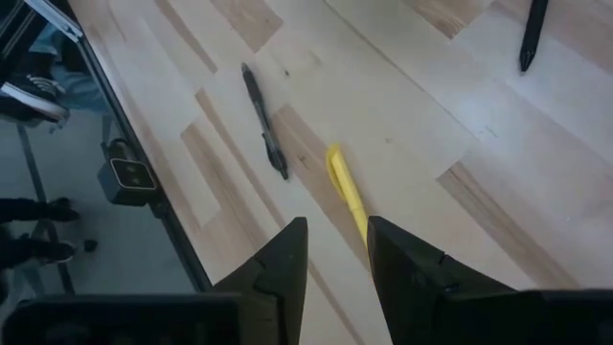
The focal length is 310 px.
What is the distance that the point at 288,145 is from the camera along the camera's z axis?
1.006 ft

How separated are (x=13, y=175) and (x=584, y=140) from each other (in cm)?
277.6

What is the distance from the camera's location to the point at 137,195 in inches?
13.18

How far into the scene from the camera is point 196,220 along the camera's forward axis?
340 mm

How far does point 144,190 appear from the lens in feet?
1.112

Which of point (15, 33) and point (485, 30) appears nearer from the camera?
point (485, 30)

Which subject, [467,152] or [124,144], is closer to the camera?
[467,152]

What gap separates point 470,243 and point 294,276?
202 mm

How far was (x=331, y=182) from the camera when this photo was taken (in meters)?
0.282

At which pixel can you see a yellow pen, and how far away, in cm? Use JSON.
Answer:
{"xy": [346, 190], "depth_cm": 26.6}

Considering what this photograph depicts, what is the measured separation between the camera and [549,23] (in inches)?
9.04

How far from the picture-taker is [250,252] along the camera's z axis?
0.306 meters

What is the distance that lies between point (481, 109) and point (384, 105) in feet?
0.248

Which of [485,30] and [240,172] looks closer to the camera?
[485,30]

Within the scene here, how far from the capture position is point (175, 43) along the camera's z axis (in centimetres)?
40.2

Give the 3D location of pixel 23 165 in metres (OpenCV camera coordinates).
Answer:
(-1.830, -0.058, 1.986)

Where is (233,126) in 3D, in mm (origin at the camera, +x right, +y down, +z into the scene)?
(-80, -53, 339)

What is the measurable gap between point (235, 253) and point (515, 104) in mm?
276

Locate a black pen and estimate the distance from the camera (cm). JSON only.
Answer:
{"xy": [263, 119], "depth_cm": 31.7}
